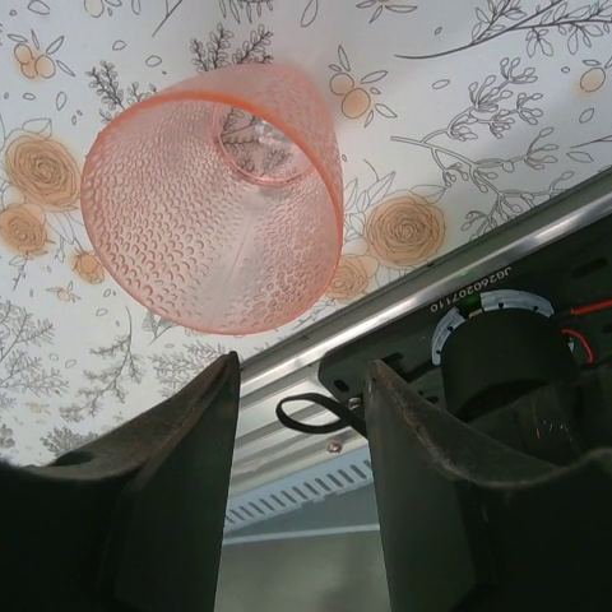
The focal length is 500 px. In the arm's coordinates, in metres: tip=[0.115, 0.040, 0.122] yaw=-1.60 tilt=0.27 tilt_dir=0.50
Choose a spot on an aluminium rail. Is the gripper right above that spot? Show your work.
Aluminium rail: at (477, 259)
Going straight down, the gripper lands at: (338, 203)
Offset right in the image ≈ 0.071 m
Offset up in the image ≈ -0.026 m
Image right, in the arm's axes = (cos(yaw), sin(yaw)) = (cos(-1.60), sin(-1.60)) = (-0.029, -1.000)
Image up, in the arm's axes = (-sin(yaw), cos(yaw)) = (1.000, -0.029)
Move = offset right · image right + offset up · image up = 0.071 · (-0.029, -1.000) + (-0.026) · (1.000, -0.029) = (-0.028, -0.070) m
Target = tip + move = (0.115, 0.040) + (-0.028, -0.070) = (0.087, -0.030) m
Distance to move = √((-0.028)² + (-0.070)²) = 0.075 m
Lined up (within 0.02 m)? 0.075 ≥ 0.02, so no
